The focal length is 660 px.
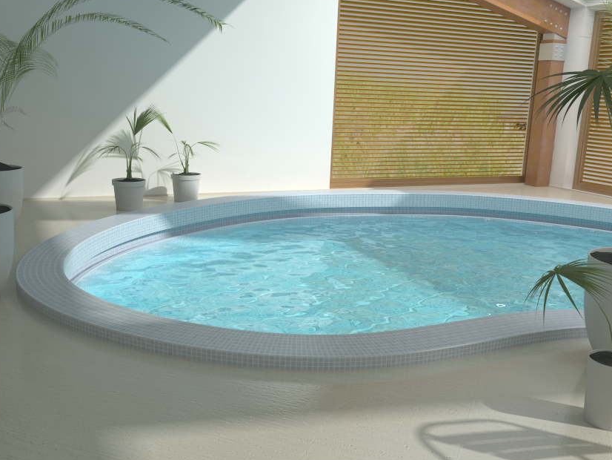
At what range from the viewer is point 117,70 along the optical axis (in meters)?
8.75

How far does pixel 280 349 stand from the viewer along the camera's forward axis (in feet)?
12.3

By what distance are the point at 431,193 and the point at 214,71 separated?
369 centimetres

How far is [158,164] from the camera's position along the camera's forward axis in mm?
9224

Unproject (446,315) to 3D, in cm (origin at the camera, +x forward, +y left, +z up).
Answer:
(549, -117, -72)

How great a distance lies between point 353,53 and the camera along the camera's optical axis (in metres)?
10.7

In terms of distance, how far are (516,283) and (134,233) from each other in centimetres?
407

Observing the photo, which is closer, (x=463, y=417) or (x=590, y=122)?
(x=463, y=417)

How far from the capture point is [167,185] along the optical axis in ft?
30.7

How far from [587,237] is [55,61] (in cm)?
738

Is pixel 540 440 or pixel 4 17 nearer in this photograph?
pixel 540 440

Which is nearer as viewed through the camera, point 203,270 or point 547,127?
point 203,270

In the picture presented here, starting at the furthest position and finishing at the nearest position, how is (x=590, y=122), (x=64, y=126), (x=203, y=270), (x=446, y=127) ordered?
(x=446, y=127) > (x=590, y=122) > (x=64, y=126) > (x=203, y=270)

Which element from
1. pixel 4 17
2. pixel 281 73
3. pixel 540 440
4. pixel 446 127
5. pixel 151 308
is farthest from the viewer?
pixel 446 127

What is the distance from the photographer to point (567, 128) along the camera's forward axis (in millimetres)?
11532

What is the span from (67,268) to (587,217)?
724 centimetres

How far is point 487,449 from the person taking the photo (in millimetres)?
2925

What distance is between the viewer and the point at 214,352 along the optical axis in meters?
3.71

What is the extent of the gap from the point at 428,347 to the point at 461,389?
0.40m

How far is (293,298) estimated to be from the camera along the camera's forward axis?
5.78 meters

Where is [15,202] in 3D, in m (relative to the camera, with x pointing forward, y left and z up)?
(6.68, 2.97, 0.28)

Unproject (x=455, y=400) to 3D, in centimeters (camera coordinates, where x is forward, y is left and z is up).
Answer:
(339, -77, -88)

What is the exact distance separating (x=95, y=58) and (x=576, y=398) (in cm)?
732
